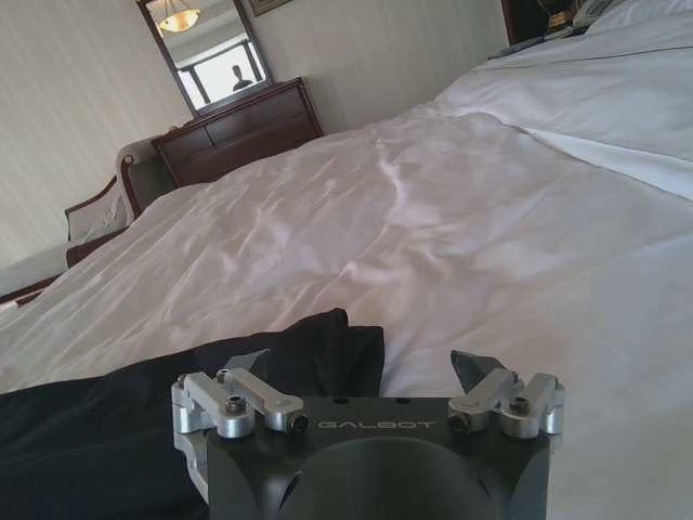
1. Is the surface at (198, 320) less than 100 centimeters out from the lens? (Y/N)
Y
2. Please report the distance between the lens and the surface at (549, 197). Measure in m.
0.451 meters
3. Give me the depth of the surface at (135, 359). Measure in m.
0.485 meters
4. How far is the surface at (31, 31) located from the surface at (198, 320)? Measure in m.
3.752 meters
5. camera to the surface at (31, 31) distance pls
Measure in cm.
309.5 centimeters
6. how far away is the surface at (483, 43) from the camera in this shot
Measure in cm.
319.6 centimeters
